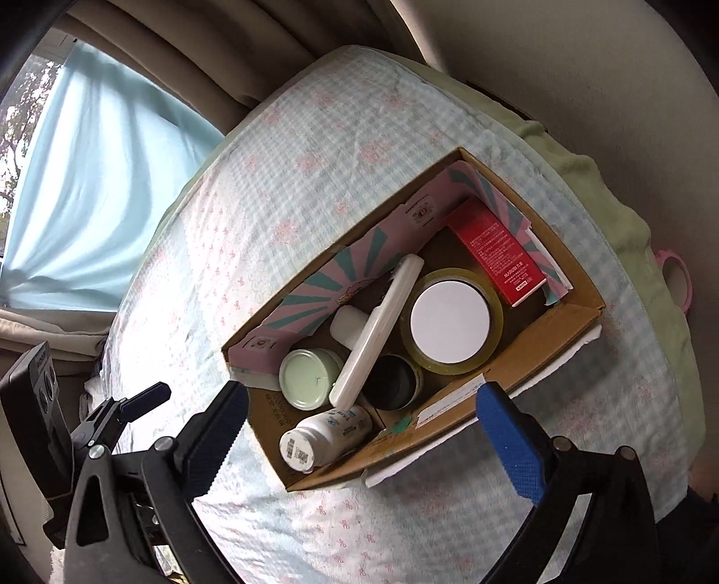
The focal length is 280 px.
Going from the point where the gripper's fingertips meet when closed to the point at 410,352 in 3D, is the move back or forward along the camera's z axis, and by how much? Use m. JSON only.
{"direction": "forward", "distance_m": 0.120}

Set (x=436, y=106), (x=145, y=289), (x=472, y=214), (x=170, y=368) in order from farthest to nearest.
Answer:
(x=145, y=289) → (x=170, y=368) → (x=436, y=106) → (x=472, y=214)

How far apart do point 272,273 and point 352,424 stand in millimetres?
243

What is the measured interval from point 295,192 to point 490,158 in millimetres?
280

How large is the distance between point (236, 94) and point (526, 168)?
675 millimetres

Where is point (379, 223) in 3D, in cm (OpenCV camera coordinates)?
(1.6, -6.9, 21.9)

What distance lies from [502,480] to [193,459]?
280 millimetres

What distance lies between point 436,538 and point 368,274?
1.059 feet

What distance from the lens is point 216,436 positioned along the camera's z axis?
0.081m

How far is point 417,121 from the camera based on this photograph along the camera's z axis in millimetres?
315

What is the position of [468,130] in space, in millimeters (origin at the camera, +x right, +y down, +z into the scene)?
(140, -229, 280)

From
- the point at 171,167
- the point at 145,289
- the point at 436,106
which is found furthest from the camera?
the point at 171,167

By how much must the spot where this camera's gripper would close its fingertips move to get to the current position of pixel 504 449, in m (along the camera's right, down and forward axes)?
(0.054, 0.017, -0.045)

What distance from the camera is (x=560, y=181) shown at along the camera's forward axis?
220 millimetres

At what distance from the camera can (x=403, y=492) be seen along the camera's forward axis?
0.859ft

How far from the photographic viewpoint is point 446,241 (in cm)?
27.7

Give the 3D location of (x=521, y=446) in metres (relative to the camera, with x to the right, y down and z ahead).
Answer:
(0.055, 0.047, 0.073)

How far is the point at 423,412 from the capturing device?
0.734 ft

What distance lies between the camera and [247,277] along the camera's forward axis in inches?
16.23

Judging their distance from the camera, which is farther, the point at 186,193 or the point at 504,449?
the point at 186,193

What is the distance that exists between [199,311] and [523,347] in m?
0.522

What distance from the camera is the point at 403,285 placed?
242mm

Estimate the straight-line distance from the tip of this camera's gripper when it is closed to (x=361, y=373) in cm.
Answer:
10.0

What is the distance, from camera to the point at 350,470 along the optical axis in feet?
0.644

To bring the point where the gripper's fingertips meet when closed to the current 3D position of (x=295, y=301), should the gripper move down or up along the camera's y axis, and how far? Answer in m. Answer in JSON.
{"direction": "up", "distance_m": 0.043}

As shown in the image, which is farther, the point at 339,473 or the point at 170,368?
the point at 170,368

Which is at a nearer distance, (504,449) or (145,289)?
(504,449)
